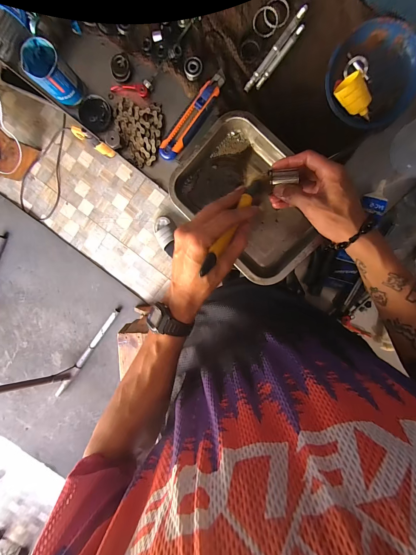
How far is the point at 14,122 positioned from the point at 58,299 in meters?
0.929

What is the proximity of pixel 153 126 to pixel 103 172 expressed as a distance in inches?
40.92

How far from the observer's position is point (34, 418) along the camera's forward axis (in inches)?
64.47

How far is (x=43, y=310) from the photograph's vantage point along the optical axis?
1.514m

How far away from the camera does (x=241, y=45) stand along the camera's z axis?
1.378 feet

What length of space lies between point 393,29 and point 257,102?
21.6cm

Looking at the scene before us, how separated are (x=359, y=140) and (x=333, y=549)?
1.735 ft

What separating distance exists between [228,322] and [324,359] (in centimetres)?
17.0

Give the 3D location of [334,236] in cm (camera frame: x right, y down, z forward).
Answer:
(15.9, -5.2, 32.5)

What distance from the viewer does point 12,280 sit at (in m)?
1.462

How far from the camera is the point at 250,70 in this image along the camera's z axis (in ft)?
1.394

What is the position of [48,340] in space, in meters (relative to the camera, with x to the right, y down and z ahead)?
(-0.941, 0.373, 1.533)

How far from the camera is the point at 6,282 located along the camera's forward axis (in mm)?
1468

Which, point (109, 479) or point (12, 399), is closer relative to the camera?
point (109, 479)

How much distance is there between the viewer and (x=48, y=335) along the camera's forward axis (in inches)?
60.35

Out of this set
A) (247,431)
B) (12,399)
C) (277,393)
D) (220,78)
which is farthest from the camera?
(12,399)

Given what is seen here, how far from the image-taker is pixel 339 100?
0.411 meters

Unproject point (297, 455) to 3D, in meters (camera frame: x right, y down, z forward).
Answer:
(0.067, 0.132, 0.193)

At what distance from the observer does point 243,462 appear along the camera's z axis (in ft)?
0.632

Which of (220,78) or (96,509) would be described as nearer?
(96,509)

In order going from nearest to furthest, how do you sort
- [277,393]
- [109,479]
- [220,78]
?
1. [277,393]
2. [109,479]
3. [220,78]

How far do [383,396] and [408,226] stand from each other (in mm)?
372

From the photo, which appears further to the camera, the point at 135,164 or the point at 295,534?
the point at 135,164
